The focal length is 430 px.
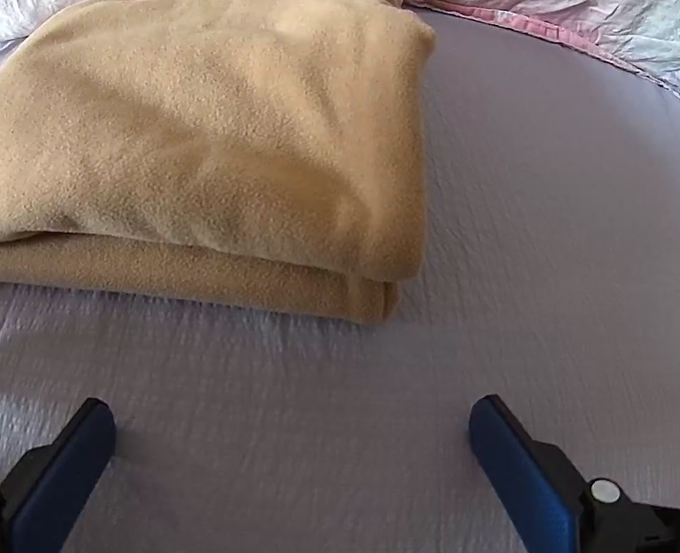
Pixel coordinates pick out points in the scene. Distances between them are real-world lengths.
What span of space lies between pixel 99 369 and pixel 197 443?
4.0 cm

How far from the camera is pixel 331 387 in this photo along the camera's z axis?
11.9cm

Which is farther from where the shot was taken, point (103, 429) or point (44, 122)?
point (44, 122)

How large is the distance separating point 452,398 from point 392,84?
3.80 inches

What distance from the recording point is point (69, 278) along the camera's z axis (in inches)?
4.74

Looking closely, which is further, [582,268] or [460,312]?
[582,268]

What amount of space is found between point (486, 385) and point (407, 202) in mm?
62

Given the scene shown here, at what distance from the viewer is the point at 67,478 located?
0.236 ft

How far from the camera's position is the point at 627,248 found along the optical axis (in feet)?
0.573

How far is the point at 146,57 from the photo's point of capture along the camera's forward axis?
13.2 cm

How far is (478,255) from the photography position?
0.154m

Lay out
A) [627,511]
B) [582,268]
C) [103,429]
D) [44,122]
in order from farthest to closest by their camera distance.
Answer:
[582,268] → [44,122] → [103,429] → [627,511]

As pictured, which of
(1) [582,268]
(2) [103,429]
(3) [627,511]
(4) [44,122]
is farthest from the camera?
(1) [582,268]

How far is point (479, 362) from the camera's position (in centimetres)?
12.9

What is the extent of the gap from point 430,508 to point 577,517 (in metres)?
0.047

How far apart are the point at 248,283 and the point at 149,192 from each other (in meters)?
0.039

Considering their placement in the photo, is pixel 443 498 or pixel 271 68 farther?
pixel 271 68

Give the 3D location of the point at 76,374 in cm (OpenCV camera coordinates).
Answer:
(-8.2, 3.1, 11.3)

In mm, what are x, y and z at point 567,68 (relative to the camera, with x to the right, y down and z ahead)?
(190, -168, 282)

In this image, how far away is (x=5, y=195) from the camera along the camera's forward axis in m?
0.106

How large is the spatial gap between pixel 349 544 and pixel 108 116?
0.483ft

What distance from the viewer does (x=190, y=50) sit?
133mm

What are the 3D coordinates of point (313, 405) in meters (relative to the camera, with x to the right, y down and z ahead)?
(-0.007, 0.036, 0.116)
